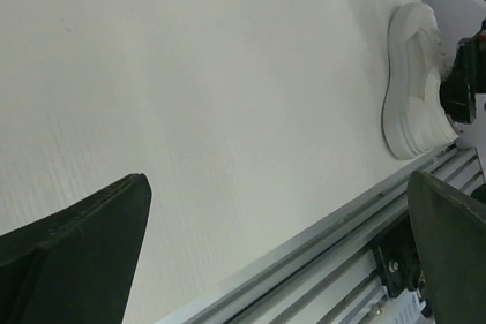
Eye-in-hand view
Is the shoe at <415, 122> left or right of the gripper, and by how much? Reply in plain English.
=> Best guess: 166 mm to the right.
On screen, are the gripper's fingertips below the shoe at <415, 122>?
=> Yes.
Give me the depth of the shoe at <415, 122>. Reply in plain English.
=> 543 mm, roughly.
